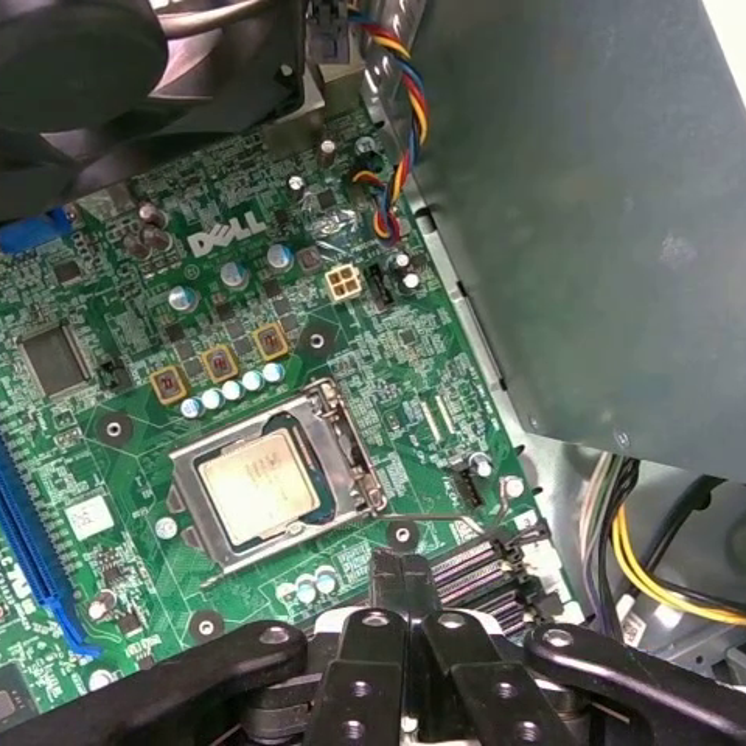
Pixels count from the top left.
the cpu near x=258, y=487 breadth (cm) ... 3.3
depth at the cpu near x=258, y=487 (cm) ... 20.8
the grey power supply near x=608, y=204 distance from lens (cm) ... 12.1
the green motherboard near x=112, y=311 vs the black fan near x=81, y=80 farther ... green motherboard
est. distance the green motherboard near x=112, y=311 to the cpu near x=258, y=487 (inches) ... 3.0
